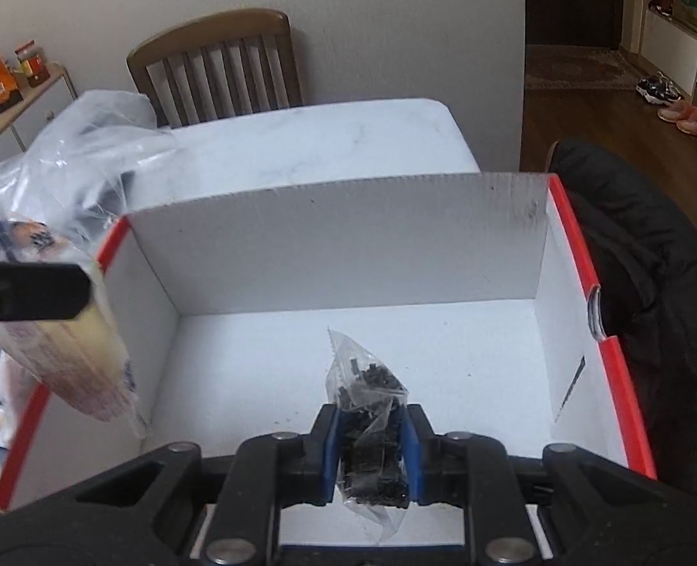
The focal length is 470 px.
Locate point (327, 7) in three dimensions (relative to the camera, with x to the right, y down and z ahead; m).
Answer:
(-0.062, -0.694, 1.052)

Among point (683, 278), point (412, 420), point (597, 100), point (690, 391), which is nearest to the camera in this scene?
point (412, 420)

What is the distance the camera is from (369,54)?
45.10 inches

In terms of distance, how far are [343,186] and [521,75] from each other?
1136 mm

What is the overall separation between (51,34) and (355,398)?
1.46m

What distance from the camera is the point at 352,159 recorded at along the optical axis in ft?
1.60

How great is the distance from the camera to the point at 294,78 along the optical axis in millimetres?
1130

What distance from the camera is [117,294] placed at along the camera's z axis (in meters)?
0.28

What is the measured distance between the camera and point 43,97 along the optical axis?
104.2 centimetres

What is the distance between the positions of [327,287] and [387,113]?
1.010ft

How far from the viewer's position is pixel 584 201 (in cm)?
39.3

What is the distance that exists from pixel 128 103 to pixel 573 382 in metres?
0.50

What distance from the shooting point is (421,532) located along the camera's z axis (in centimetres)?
22.7

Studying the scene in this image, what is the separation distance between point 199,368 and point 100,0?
120.9 cm

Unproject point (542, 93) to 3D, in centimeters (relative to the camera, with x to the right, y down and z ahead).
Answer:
(96.6, -97.2, 212.6)

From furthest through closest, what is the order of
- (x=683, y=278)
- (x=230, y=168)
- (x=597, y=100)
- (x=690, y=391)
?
(x=597, y=100) > (x=230, y=168) > (x=683, y=278) > (x=690, y=391)

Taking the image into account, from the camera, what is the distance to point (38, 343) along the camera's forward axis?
0.14 metres

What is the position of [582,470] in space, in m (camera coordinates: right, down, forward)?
(0.044, 0.035, 0.077)

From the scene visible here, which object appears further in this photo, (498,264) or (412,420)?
(498,264)

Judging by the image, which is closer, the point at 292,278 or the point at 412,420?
the point at 412,420

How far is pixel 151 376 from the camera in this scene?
1.029ft

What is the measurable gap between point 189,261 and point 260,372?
0.09m

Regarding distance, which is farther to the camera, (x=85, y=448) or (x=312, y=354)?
(x=312, y=354)
